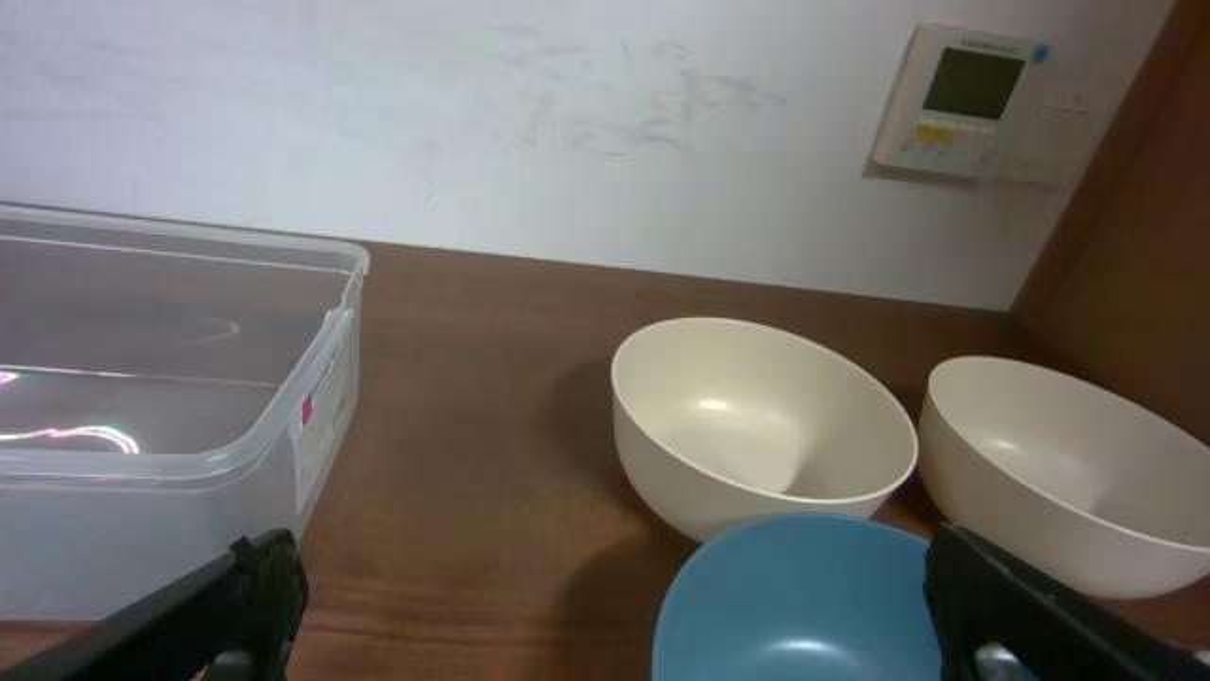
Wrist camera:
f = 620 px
The width across the wall controller works out to 12.8 centimetres.
The container at <182, 324> appears at a camera distance of 35.6 centimetres.
Comparing the wall controller with the bowl at <762, 432>, the object at greater depth is the wall controller.
